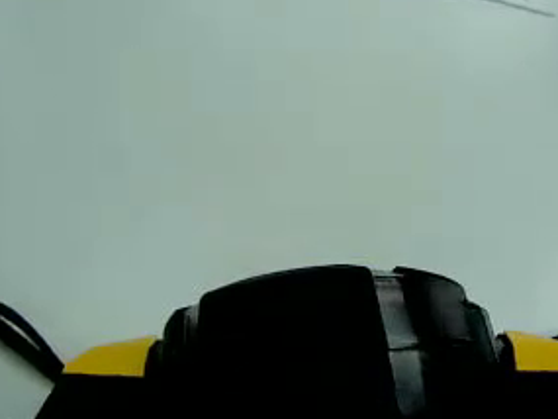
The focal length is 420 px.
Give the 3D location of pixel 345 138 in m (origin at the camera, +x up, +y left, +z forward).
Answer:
(0.041, -0.038, 0.230)

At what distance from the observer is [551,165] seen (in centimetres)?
23.3

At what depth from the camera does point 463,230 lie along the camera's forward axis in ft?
0.65

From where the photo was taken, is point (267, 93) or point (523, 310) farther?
point (267, 93)

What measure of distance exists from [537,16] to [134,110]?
1.544 feet

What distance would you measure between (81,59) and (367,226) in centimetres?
22.1

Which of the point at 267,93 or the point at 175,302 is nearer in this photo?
the point at 175,302

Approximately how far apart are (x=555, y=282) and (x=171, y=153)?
21.4 centimetres

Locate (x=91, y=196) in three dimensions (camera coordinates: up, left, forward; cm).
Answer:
(0.4, 9.4, 19.0)

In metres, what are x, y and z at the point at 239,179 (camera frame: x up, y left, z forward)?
(0.015, 0.020, 0.206)

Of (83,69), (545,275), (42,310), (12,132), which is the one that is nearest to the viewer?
(42,310)

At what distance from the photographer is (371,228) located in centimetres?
19.5

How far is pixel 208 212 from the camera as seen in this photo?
19.3cm

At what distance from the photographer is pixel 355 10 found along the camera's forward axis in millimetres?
327

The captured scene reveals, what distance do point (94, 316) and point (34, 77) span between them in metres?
0.18

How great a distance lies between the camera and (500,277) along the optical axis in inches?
7.16

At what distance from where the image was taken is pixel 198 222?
7.46 inches

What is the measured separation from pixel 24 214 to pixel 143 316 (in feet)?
0.28

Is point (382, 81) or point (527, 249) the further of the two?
point (382, 81)

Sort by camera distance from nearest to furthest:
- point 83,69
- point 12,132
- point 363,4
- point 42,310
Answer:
point 42,310 < point 12,132 < point 83,69 < point 363,4

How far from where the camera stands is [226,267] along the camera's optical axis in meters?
0.18

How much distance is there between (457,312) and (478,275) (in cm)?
11.7

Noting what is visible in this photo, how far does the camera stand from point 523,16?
38.5 centimetres
